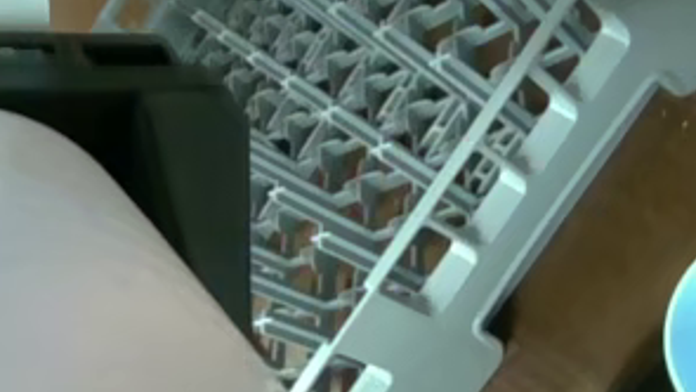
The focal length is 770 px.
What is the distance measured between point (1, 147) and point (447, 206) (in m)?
0.27

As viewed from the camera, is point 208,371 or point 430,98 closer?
point 208,371

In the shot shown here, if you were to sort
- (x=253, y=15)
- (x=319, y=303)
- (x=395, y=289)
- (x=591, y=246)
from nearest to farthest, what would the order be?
(x=395, y=289) < (x=591, y=246) < (x=319, y=303) < (x=253, y=15)

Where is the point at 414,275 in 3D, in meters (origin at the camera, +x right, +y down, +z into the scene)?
(0.030, 0.037, 0.358)

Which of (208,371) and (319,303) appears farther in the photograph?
(319,303)

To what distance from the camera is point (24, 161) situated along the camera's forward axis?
0.310 ft

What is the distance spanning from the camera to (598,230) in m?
0.39

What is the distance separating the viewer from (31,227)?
0.08 m

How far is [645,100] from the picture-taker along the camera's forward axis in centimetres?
38.3

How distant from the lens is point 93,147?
0.13 metres

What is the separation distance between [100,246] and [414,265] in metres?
0.29

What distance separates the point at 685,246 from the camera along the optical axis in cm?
35.7

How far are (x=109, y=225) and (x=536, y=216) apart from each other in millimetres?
300

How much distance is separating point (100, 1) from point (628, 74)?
62.2 cm

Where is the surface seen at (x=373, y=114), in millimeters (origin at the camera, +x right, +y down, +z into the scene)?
(17, -55, 517)

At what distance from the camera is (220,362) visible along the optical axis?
0.07m

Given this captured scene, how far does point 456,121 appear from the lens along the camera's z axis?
1.509 feet

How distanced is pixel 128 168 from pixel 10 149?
0.03 metres

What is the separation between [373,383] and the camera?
368mm

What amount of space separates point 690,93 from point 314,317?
0.816 ft

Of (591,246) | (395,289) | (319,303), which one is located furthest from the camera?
(319,303)

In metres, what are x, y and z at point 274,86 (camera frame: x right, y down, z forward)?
(-0.058, -0.086, 0.596)

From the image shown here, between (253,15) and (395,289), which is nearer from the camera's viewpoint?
(395,289)
